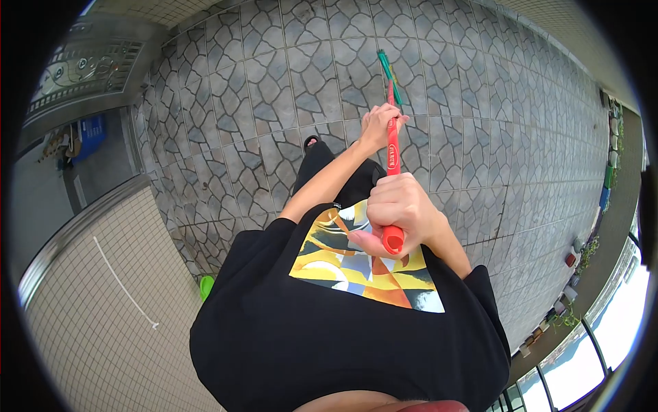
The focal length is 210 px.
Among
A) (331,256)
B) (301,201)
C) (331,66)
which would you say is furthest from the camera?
(331,66)

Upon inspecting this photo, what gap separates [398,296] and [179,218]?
2030 mm

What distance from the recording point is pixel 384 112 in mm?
438

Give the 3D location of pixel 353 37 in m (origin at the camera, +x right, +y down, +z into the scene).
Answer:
(0.127, -1.186, 1.002)

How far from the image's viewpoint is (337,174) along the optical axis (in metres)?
0.42

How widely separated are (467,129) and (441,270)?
1.50 meters

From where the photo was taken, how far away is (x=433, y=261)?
311 millimetres

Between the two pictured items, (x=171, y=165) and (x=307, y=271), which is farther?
(x=171, y=165)

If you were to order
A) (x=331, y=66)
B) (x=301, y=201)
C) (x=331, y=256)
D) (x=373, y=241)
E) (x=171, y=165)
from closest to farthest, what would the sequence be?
(x=373, y=241) → (x=331, y=256) → (x=301, y=201) → (x=331, y=66) → (x=171, y=165)

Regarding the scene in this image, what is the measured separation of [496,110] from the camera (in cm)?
114.8

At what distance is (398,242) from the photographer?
21.6cm

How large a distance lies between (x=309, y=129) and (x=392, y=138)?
105.0 centimetres

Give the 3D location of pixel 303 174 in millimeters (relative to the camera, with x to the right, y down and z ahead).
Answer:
(-102, -147, 698)

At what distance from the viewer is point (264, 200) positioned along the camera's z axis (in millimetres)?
1526

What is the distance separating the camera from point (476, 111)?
1.18m

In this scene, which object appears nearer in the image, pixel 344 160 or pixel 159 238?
pixel 344 160

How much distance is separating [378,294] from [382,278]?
0.123 feet

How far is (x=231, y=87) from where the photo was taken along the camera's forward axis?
1.11 metres

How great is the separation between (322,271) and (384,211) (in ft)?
0.32

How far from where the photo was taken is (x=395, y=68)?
43.22 inches

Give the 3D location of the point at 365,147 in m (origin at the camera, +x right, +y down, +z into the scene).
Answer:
(0.069, -0.154, 0.441)

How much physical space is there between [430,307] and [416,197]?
0.14m

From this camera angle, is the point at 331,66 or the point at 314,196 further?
the point at 331,66
